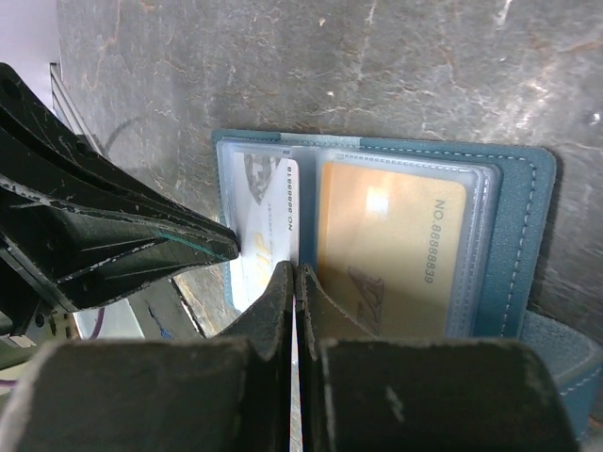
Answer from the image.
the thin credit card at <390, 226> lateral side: right
